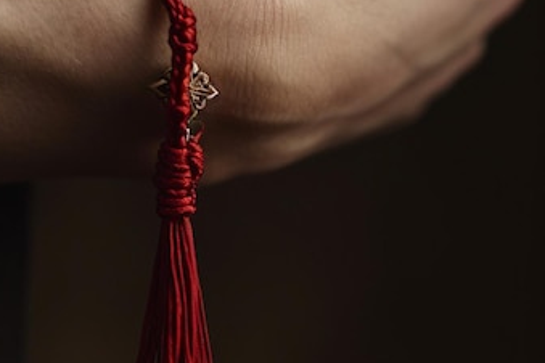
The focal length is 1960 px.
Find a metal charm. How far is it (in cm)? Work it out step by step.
Pixel: (195, 92)
Endpoints: (163, 76), (206, 103)
Span in pixels = √((206 − 163)² + (103 − 76)²) = 51 px
Real span ≈ 1.3 cm
Depth = focal length × real span ÷ span in pixels = 1960 × 1.3 ÷ 51 = 50.0 cm
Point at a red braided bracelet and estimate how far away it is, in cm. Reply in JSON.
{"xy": [176, 285], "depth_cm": 48.6}
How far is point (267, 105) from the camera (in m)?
0.512
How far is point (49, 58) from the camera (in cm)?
47.9
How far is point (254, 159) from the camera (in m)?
0.534
